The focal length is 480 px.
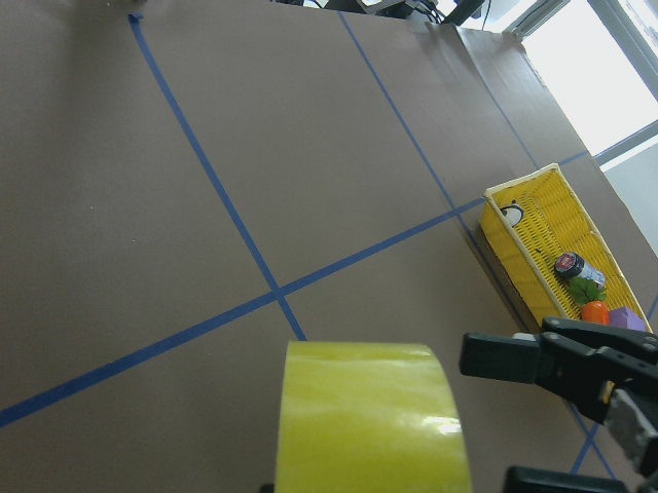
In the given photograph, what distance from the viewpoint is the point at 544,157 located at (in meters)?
1.11

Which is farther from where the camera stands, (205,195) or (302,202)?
(302,202)

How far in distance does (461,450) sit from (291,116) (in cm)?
55.7

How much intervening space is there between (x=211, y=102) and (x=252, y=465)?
1.284 ft

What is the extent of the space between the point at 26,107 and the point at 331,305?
0.35 meters

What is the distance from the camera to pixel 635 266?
1.17 metres

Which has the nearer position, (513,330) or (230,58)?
(230,58)

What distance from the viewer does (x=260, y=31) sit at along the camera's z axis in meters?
0.67

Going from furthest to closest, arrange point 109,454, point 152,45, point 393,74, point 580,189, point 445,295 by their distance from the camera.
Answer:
point 580,189 > point 393,74 > point 445,295 > point 152,45 > point 109,454

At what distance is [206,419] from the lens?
397 millimetres

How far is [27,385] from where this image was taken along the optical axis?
0.33m

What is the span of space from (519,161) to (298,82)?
1.853 feet

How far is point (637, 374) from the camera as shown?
224 mm

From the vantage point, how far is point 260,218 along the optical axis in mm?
523

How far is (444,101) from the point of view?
92.5cm

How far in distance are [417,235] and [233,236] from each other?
11.65 inches

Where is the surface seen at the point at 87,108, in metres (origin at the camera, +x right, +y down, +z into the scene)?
(-0.230, -0.134, 0.454)

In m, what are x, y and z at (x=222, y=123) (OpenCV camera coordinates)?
(-0.123, -0.144, 0.550)

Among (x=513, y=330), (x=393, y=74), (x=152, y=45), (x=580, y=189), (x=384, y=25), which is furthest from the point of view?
(x=580, y=189)

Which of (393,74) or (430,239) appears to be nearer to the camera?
(430,239)

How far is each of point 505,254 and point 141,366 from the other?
57.6cm

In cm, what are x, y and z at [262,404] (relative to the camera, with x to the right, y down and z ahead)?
(-6.0, 14.1, 43.3)

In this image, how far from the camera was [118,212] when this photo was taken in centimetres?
42.9
